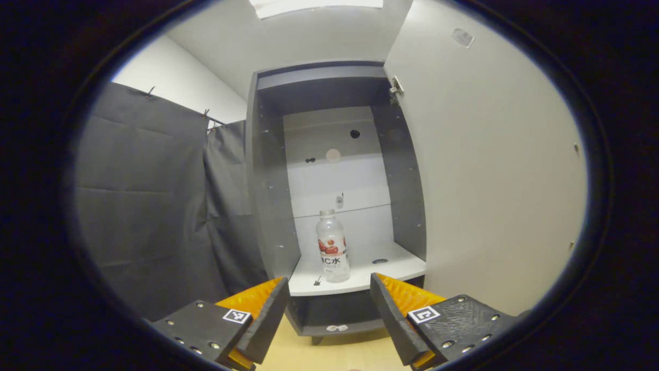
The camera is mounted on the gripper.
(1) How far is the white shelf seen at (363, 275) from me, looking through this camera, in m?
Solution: 0.39m.
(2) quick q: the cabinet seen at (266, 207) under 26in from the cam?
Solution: Yes.
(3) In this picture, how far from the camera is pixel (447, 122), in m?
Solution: 0.22m.
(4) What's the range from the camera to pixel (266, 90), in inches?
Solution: 15in.
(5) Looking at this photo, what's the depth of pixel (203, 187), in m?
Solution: 0.92m.
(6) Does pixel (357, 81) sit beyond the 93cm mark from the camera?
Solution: No.
